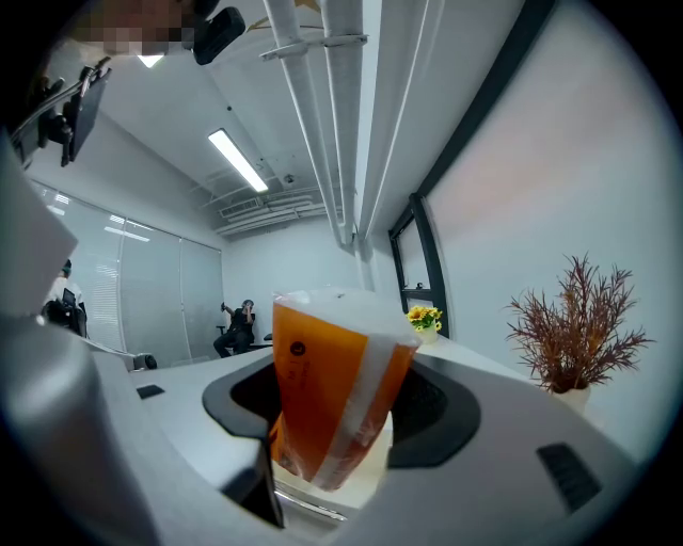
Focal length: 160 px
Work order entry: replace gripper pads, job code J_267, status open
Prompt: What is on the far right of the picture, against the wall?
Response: It is a reddish-brown branching plant in a pale pot.

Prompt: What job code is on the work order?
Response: The job code is J_267.

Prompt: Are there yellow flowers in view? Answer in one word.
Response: Yes

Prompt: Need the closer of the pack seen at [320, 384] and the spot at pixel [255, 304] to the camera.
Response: pack seen at [320, 384]

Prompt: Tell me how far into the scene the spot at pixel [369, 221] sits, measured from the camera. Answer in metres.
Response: 2.32

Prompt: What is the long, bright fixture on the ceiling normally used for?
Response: Lighting the room

